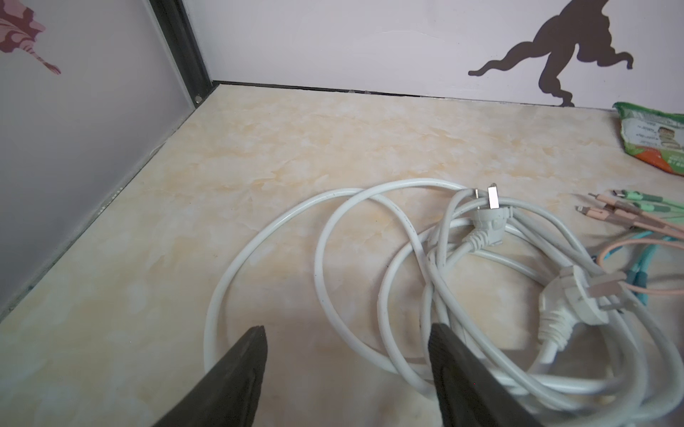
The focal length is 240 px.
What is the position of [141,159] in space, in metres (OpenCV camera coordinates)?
(-0.279, -0.055, 0.325)

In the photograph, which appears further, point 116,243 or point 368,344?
point 116,243

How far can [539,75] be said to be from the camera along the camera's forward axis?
0.394m

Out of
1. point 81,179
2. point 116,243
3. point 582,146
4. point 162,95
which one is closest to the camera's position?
point 116,243

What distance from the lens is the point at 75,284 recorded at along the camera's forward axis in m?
0.172

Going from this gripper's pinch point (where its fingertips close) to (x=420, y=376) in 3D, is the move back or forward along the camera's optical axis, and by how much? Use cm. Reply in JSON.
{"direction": "forward", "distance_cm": 4.1}

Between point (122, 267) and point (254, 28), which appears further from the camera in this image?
point (254, 28)

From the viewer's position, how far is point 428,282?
162 mm

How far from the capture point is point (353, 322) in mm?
162

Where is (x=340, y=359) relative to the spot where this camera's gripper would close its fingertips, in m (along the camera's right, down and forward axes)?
(-0.003, 0.040, 0.055)

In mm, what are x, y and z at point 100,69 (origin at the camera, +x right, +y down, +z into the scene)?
(-279, -141, 270)

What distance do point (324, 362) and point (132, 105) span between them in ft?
1.236

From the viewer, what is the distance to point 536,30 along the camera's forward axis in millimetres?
357

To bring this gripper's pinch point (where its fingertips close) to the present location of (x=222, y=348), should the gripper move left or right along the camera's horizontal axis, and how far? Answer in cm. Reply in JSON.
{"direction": "left", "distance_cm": 7.8}

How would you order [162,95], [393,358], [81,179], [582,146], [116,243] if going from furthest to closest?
[162,95] > [582,146] > [81,179] > [116,243] > [393,358]

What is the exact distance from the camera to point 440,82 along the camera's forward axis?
1.340ft

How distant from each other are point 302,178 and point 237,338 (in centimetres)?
14.6

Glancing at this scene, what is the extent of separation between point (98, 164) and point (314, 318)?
1.013 ft

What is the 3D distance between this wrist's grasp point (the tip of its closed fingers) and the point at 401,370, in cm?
6.7

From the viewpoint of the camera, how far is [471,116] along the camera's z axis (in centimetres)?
35.5

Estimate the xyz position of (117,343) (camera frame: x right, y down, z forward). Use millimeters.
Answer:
(-144, 83, 150)

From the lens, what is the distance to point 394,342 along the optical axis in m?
0.146

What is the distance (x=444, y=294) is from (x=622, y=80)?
1.713 feet

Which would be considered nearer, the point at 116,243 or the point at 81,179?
the point at 116,243

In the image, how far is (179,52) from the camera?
37.1 centimetres

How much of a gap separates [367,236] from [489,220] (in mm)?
99

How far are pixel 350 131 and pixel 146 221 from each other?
0.764 feet
